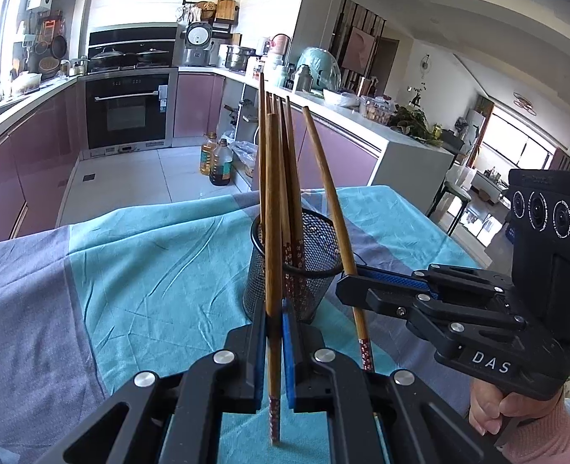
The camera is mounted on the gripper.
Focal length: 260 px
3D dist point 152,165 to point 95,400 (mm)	2077
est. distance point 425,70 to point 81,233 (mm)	5356
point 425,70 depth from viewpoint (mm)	3590
